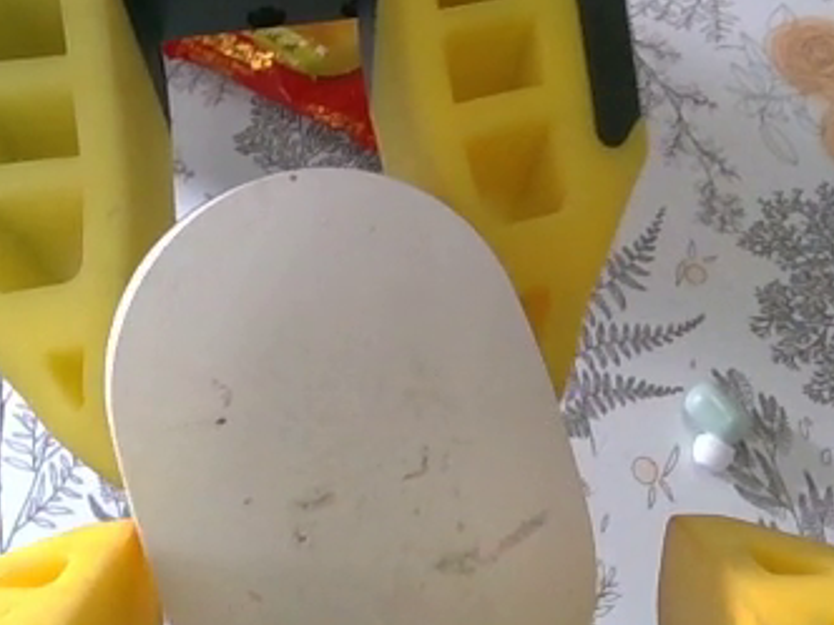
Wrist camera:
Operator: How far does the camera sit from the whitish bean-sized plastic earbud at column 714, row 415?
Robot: 30.4 centimeters
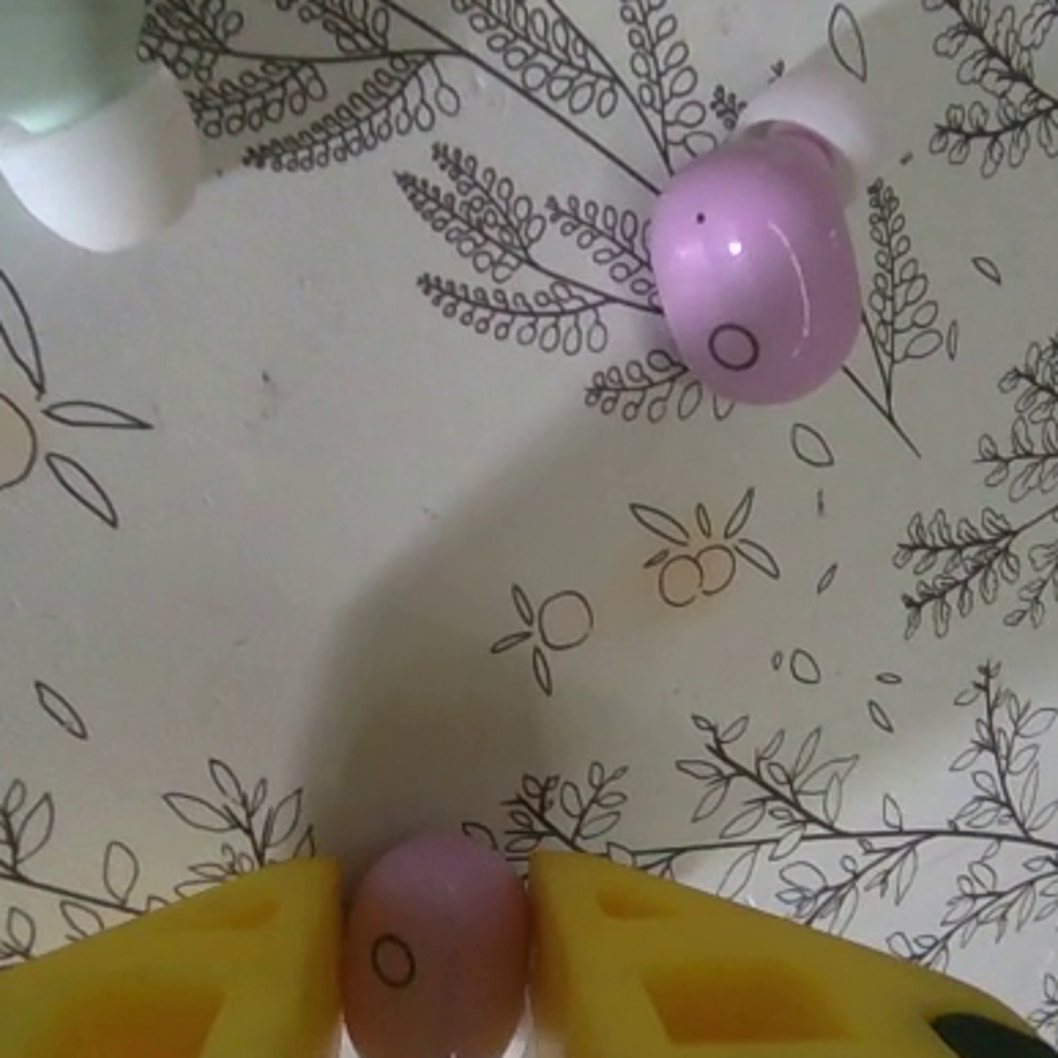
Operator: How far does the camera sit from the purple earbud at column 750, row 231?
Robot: 8.0 centimeters
